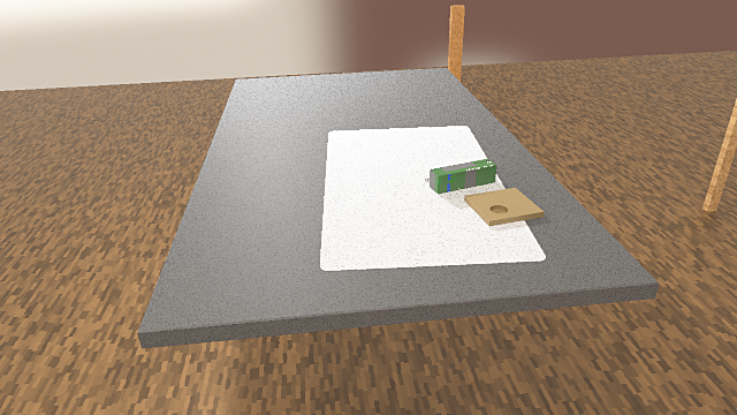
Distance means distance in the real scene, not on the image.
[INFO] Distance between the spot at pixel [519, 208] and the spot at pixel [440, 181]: 15 centimetres
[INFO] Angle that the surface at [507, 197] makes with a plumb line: 90°
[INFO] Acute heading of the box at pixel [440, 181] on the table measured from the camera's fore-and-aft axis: 70°
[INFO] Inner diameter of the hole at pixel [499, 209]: 3 centimetres
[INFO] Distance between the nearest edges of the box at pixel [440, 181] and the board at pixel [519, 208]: 4 centimetres
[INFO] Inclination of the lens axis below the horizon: 29°
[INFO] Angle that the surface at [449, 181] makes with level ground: 90°
